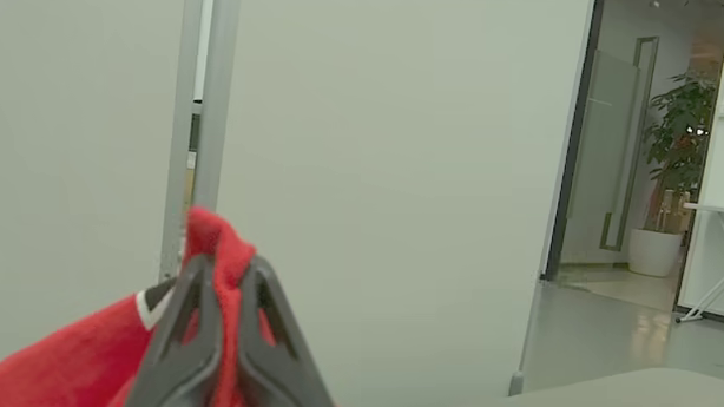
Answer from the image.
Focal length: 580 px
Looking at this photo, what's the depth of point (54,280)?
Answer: 0.681 m.
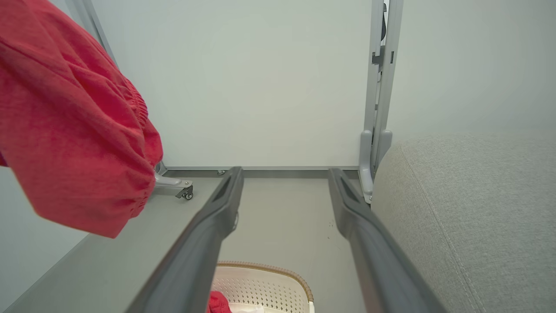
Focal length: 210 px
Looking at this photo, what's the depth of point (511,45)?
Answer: 0.567 m.
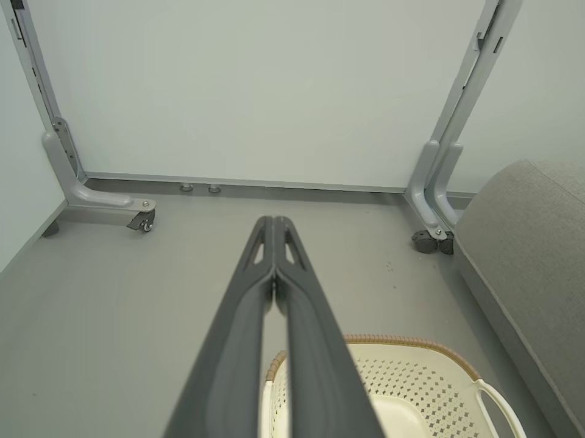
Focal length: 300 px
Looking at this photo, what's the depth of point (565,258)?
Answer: 0.463 m.
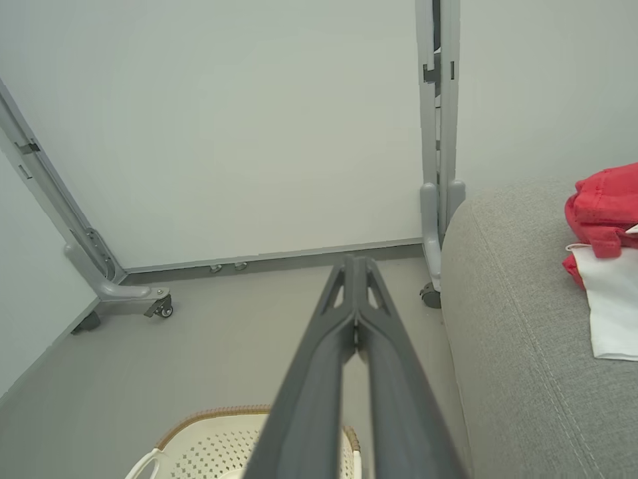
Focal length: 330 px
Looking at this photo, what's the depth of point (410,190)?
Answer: 0.804 m.
